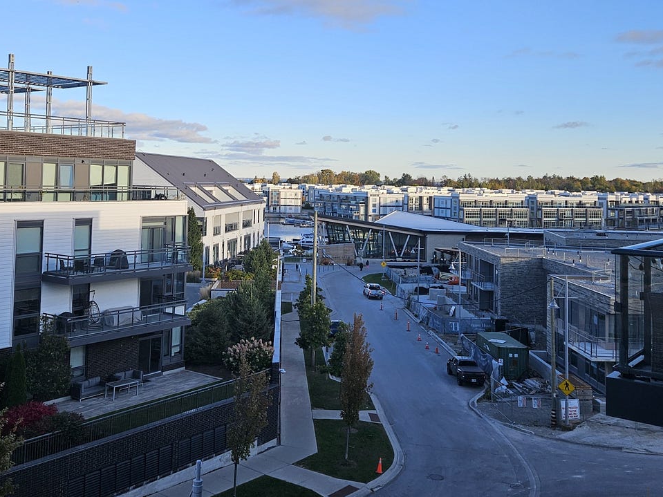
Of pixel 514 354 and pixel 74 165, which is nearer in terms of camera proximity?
pixel 74 165

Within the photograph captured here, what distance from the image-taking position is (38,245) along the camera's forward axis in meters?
23.7

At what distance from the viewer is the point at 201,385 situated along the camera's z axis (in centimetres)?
2621

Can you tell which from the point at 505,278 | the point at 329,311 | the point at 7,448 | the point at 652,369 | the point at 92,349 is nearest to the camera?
the point at 652,369

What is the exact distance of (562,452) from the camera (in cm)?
2308

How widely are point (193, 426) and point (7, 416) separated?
5.02 meters

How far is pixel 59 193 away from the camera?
25080mm

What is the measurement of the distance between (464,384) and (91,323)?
1772 cm

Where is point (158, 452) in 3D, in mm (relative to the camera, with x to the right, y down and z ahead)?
(-4834, 5706, 18575)

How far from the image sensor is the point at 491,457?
880 inches

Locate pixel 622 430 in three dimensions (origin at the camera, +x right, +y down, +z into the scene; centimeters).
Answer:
(1129, 708, 2549)

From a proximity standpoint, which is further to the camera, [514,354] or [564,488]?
[514,354]

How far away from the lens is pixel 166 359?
28.5 metres

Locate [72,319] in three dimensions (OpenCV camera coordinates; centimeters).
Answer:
(-916, 249, 2350)

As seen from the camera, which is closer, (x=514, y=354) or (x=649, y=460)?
(x=649, y=460)

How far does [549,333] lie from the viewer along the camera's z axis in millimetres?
37845

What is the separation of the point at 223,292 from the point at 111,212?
18.8 m

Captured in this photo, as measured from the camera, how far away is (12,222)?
74.6ft

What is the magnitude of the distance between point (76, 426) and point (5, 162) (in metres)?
11.1

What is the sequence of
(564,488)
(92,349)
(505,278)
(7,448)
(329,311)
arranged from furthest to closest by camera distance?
(505,278)
(329,311)
(92,349)
(564,488)
(7,448)

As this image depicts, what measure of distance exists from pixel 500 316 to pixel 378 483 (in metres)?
27.7

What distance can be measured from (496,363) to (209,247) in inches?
1301

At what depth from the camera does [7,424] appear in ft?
58.0
